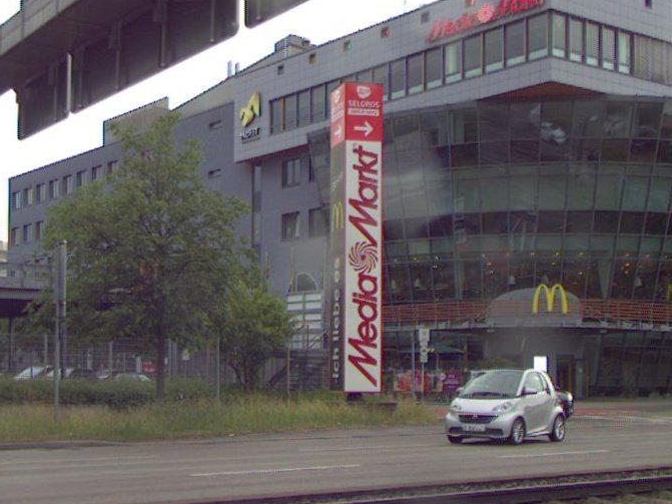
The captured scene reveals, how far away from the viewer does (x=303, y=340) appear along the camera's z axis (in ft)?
123

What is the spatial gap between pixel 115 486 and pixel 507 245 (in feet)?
161

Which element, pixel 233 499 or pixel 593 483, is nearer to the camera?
pixel 233 499

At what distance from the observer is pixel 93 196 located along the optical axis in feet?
89.3

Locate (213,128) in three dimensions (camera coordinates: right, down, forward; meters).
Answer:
(-9.09, -8.75, 73.31)

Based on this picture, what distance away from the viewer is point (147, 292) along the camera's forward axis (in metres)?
29.0

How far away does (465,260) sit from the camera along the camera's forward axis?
2531 inches

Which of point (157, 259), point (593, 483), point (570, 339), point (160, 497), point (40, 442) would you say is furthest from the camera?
point (570, 339)

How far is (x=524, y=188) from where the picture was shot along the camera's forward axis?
57.0m

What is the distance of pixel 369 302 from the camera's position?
100 ft

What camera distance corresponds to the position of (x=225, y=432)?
2131 cm

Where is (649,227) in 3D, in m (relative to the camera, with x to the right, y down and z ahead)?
(16.41, -1.08, 58.19)

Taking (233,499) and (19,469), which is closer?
(233,499)

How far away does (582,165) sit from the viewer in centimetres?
5723

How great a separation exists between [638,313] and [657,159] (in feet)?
27.3

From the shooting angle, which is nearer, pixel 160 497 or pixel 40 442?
pixel 160 497

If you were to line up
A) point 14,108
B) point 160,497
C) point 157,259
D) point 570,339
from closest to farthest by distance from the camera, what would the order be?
point 160,497 → point 14,108 → point 157,259 → point 570,339

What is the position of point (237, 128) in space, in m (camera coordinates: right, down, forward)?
(-6.92, -8.24, 69.62)

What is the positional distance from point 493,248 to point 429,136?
7.18 meters

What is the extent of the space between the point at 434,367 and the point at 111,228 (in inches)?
1008

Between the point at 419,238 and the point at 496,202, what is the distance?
4592 millimetres

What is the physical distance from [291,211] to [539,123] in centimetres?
1809

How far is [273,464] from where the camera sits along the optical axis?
1318 centimetres
